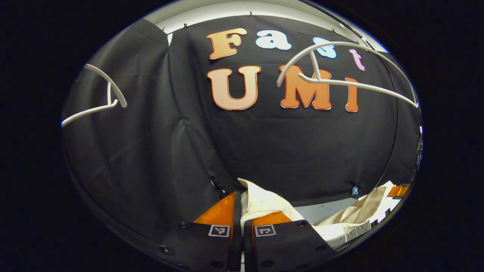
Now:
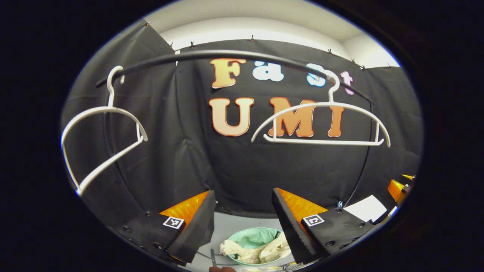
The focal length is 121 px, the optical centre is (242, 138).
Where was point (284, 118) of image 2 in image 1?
[298, 87]
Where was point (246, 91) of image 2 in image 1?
[250, 61]
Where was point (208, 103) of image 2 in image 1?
[206, 76]
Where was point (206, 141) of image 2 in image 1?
[207, 120]
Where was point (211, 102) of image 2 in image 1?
[209, 74]
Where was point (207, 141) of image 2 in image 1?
[208, 121]
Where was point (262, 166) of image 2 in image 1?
[275, 145]
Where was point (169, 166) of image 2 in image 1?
[165, 152]
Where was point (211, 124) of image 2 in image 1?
[211, 99]
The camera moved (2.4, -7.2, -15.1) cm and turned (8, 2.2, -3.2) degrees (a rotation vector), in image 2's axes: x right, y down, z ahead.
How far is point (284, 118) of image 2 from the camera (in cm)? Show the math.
Same point in image 1: (298, 87)
Lens distortion: too large to triangulate
Estimated depth ≈ 83.9 cm
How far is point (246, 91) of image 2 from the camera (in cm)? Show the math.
Same point in image 1: (250, 61)
Lens distortion: too large to triangulate
Estimated depth ≈ 83.7 cm
